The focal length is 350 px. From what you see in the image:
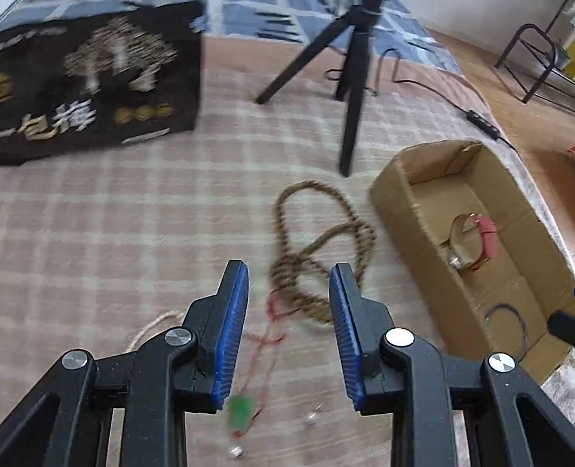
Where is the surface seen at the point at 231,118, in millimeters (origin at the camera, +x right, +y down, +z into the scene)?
(-62, -127, 363)

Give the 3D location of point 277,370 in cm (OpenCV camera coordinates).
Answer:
(-0.8, 10.4, 24.7)

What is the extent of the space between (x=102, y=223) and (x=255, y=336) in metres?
0.16

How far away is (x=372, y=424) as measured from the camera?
0.24 metres

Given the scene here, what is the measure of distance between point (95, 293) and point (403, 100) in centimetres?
46.9

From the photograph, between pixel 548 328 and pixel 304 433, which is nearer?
pixel 548 328

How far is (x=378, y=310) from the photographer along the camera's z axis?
0.09 meters

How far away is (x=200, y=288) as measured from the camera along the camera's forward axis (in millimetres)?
263

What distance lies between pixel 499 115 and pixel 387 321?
1582 millimetres

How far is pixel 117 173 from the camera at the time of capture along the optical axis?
0.29 m

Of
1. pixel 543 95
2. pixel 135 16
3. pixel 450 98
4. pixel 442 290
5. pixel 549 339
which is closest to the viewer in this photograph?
pixel 135 16

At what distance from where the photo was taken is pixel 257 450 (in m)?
0.21

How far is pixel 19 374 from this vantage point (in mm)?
185

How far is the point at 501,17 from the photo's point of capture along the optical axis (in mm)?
1483

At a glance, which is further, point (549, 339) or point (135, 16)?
point (549, 339)

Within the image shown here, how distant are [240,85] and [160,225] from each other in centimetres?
21.6

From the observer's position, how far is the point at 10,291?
21.0 centimetres

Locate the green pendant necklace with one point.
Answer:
[242, 413]
